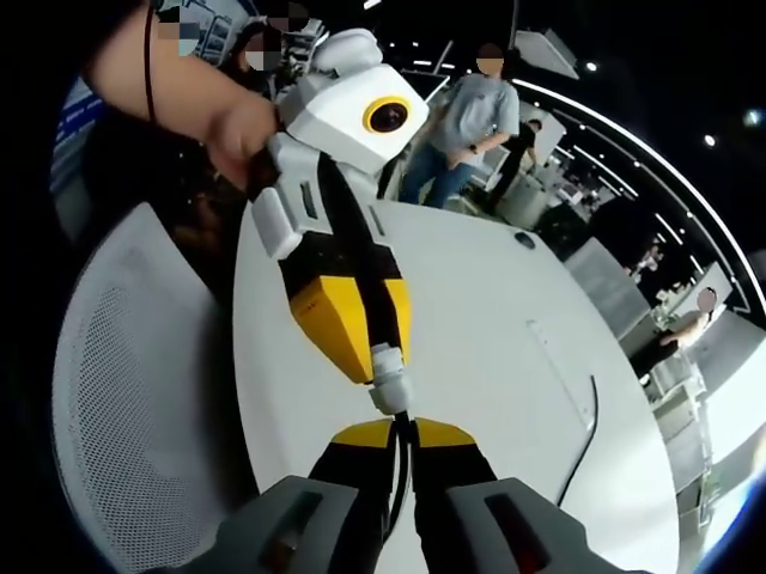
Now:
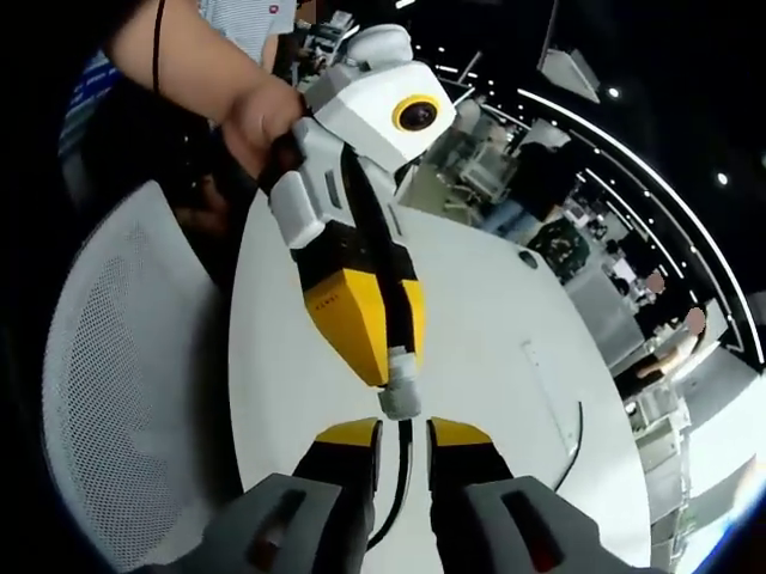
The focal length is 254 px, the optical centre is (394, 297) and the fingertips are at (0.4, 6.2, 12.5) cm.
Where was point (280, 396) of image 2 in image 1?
[289, 397]
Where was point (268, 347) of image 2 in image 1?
[272, 351]
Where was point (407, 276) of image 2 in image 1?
[390, 275]
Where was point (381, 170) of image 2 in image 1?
[360, 173]
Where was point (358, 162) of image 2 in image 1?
[337, 168]
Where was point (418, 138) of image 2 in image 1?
[392, 138]
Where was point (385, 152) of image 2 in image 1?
[362, 155]
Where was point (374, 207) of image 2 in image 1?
[353, 211]
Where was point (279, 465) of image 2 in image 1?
[294, 466]
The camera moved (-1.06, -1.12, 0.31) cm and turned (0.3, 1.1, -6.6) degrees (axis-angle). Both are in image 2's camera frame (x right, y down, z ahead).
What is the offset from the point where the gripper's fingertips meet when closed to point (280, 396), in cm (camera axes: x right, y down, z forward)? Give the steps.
Same point in image 1: (289, 397)
Lens distortion: too large to triangulate
Depth: about 25.1 cm
Right of the camera: about -12.9 cm
Down from the camera: about 11.2 cm
From the fingertips = (right, down, depth) - fingertips = (-12.9, 11.2, 25.1) - (0.4, 6.2, 12.5) = (-13.3, 5.0, 12.6) cm
Between the fingers? no
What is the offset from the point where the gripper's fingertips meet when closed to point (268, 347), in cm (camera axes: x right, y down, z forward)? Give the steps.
Same point in image 1: (272, 351)
Lens distortion: small
With the camera's turn undone = (272, 351) rotated by (-0.3, -1.1, 6.6) degrees = (260, 338)
Shift in y = 338 - 347 = -9 px, too small to triangulate
Depth: about 28.0 cm
Right of the camera: about -15.4 cm
Down from the camera: about 6.1 cm
From the fingertips = (right, down, depth) - fingertips = (-15.4, 6.1, 28.0) - (0.4, 6.2, 12.5) = (-15.8, -0.1, 15.5) cm
Between the fingers? no
